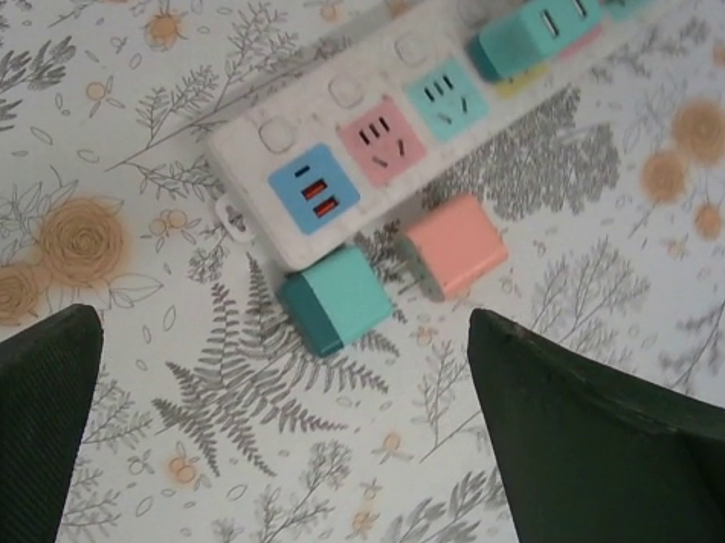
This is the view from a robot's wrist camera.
Which would be the incorrect pick if the instruction was 'take the one on the left in this view', the pink cube located at [454, 246] or the teal cube located at [338, 301]?
the pink cube
If this camera image were flipped horizontally once, which side of the teal cube located at [338, 301] would the pink cube located at [454, 246] be on: left or right?
left
